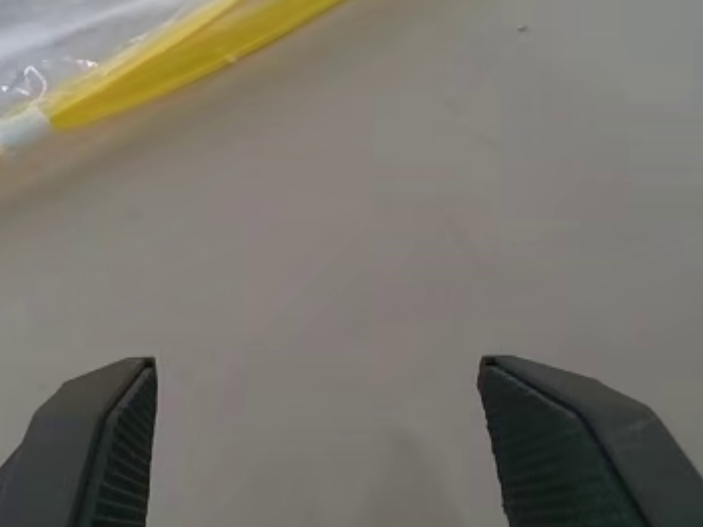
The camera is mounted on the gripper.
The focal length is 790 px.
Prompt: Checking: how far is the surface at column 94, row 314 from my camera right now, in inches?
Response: Roughly 5.3 in from the viewpoint.

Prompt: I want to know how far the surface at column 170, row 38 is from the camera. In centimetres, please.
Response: Its depth is about 17.5 cm.

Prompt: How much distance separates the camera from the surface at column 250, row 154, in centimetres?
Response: 15.8 cm from the camera.

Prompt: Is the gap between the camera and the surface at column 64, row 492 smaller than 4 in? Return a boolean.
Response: true

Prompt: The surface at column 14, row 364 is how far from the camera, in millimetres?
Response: Roughly 128 mm.

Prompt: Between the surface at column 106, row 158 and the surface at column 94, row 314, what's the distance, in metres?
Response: ~0.039 m

